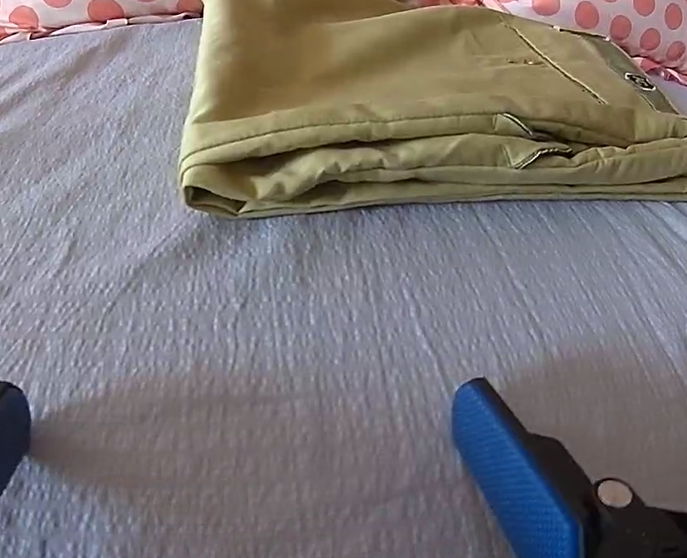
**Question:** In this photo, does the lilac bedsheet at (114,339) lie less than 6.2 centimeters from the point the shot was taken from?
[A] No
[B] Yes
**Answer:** [A] No

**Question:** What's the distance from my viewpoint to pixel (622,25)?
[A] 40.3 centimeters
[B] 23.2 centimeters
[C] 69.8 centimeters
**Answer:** [A] 40.3 centimeters

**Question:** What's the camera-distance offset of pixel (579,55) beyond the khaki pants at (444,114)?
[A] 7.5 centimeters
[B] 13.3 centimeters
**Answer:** [B] 13.3 centimeters

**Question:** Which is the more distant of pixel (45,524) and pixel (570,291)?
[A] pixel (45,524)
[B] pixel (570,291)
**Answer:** [B] pixel (570,291)

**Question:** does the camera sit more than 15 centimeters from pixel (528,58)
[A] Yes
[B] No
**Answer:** [A] Yes

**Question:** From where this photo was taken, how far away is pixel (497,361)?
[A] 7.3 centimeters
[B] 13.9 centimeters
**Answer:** [B] 13.9 centimeters

